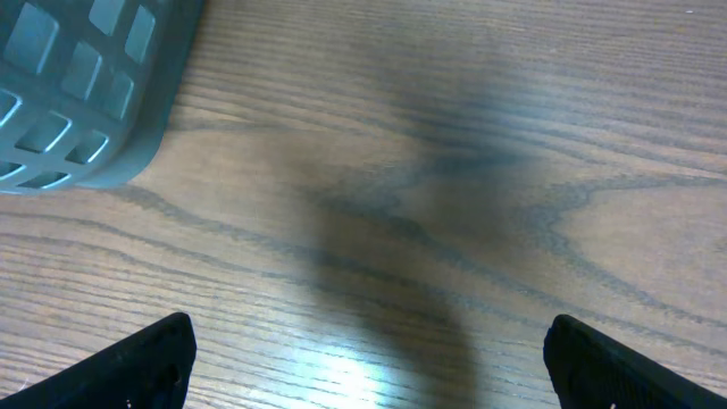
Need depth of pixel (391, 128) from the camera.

Roughly 20.9 cm.

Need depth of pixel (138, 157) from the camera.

Roughly 21.1 cm.

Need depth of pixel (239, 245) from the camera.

Roughly 20.4 cm.

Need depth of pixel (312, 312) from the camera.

Roughly 19.4 cm.

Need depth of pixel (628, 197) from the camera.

Roughly 19.1 cm.

